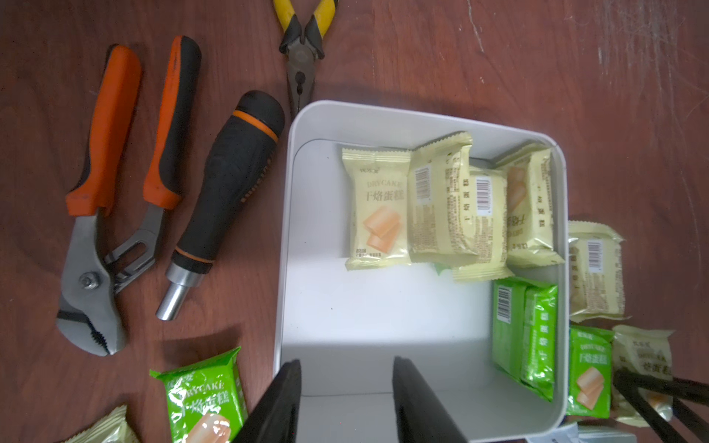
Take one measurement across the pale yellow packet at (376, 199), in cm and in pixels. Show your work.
Actual size ≈ 8.7 cm
Opposite edges: (376, 150), (376, 267)
Apparent size = 267 − 150 = 117 px
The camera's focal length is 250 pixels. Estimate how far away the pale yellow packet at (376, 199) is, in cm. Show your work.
Distance = focal length × actual size ÷ apparent size = 250 × 8.7 ÷ 117 = 18.6 cm
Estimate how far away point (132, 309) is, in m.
0.17
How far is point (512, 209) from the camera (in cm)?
19.3
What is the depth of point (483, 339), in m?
0.21
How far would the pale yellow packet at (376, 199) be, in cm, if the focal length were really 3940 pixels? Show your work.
Distance = focal length × actual size ÷ apparent size = 3940 × 8.7 ÷ 117 = 293.0 cm
